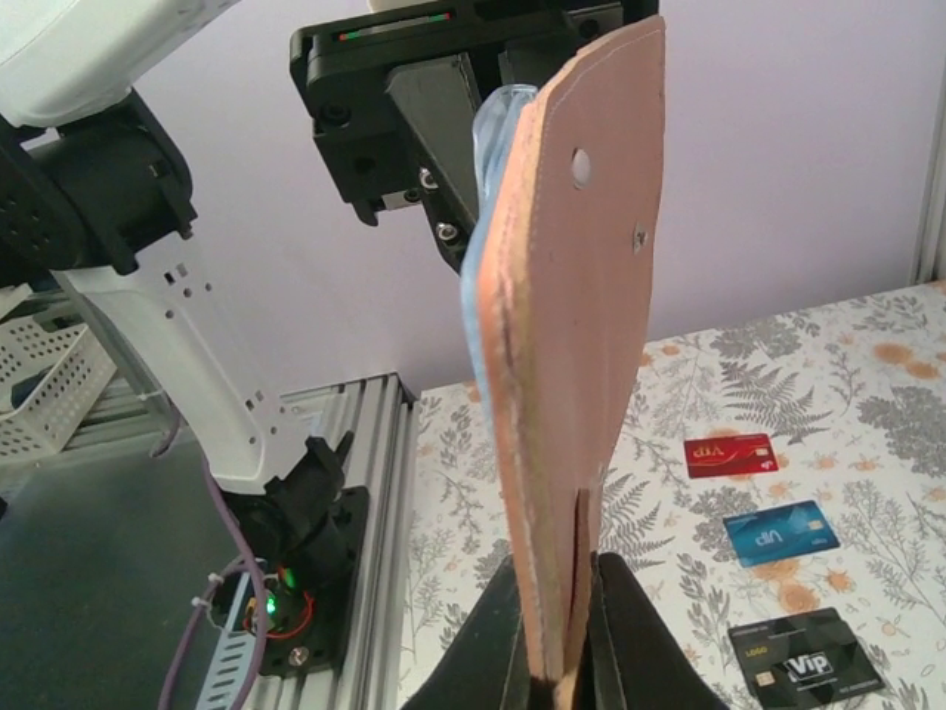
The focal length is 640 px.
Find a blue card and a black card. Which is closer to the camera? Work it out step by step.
Blue card: pixel (775, 533), depth ≈ 55.0 cm
Black card: pixel (806, 664), depth ≈ 45.3 cm
Comparison: 45.3 < 55.0
Closer to the camera: black card
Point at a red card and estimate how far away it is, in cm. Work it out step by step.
Position in the image: (727, 454)
Endpoints: (686, 460), (774, 451)
Size in pixels = √((774 - 686)² + (460 - 451)²) = 88 px
Actual size ≈ 8.7 cm
Distance from the camera = focal length · actual size / size in pixels = 640 · 8.7 / 88 = 63.3 cm
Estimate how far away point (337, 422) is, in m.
0.783
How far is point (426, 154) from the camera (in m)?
0.151
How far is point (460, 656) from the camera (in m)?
0.064
